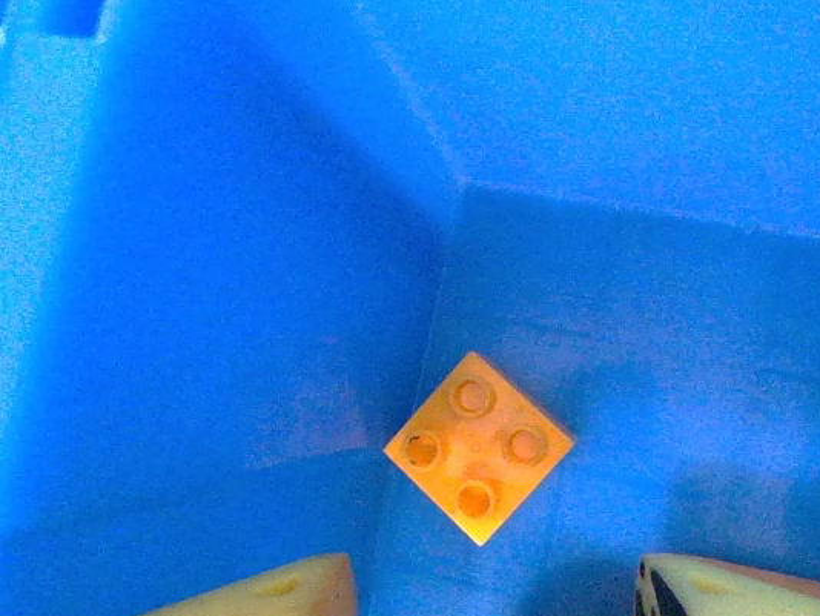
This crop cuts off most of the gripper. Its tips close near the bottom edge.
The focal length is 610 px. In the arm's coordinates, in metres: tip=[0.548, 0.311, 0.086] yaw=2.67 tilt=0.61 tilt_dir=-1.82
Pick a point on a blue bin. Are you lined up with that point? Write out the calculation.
Blue bin: at (694, 209)
Where the gripper would land if lowered vertically: (528, 530)
Gap right in the image ≈ 0.041 m
Gap up in the image ≈ 0.075 m
Image right, in the arm's axes = (cos(yaw), sin(yaw)) = (cos(2.67), sin(2.67)) = (-0.891, 0.454)
Image up, in the arm's axes = (-sin(yaw), cos(yaw)) = (-0.454, -0.891)
Move = gap right * image right + gap up * image up = 0.041 * (-0.891, 0.454) + 0.075 * (-0.454, -0.891) = (-0.071, -0.048) m
Goal = tip + move = (0.548, 0.311) + (-0.071, -0.048) = (0.477, 0.263) m
Distance to move = sqrt((-0.071)^2 + (-0.048)^2) = 0.086 m
Lined up (within 0.02 m)? 0.086 >= 0.02, so no
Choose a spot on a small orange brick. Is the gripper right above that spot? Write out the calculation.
Small orange brick: at (479, 447)
Where the gripper would land if lowered vertically: (528, 530)
Gap right in the image ≈ -0.009 m
Gap up in the image ≈ 0.020 m
Image right, in the arm's axes = (cos(yaw), sin(yaw)) = (cos(2.67), sin(2.67)) = (-0.891, 0.454)
Image up, in the arm's axes = (-sin(yaw), cos(yaw)) = (-0.454, -0.891)
Move = gap right * image right + gap up * image up = -0.009 * (-0.891, 0.454) + 0.020 * (-0.454, -0.891) = (-0.001, -0.022) m
Goal = tip + move = (0.548, 0.311) + (-0.001, -0.022) = (0.547, 0.289) m
Distance to move = sqrt((-0.001)^2 + (-0.022)^2) = 0.022 m
Lined up (within 0.02 m)? 0.022 >= 0.02, so no
